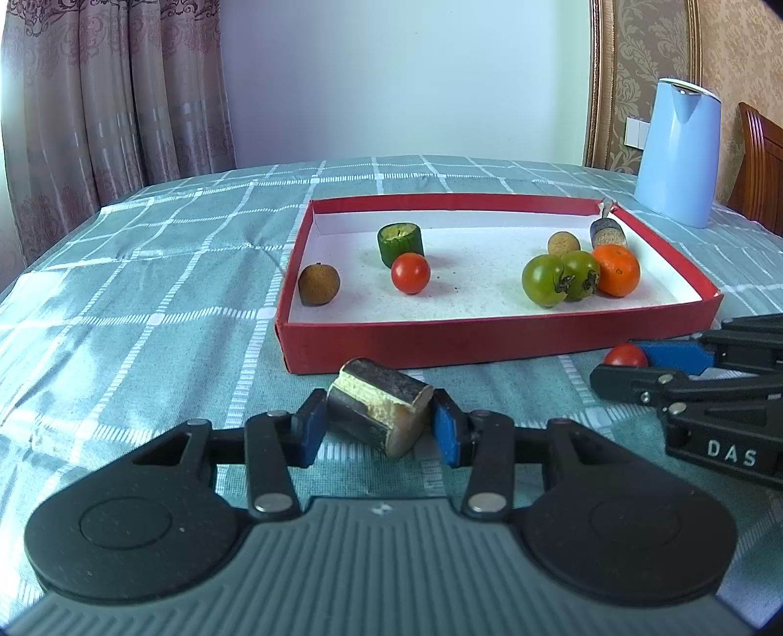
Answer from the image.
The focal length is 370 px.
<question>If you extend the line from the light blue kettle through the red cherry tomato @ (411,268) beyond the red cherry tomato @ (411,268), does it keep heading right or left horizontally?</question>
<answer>left</answer>
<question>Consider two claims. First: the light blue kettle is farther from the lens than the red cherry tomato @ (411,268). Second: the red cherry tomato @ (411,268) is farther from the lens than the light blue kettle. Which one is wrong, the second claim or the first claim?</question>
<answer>the second claim</answer>
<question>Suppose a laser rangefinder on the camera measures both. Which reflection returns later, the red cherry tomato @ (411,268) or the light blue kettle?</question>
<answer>the light blue kettle</answer>
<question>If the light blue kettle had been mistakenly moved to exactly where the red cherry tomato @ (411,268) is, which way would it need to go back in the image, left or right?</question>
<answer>right</answer>
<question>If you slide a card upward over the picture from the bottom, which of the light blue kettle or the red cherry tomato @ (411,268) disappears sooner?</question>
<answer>the red cherry tomato</answer>
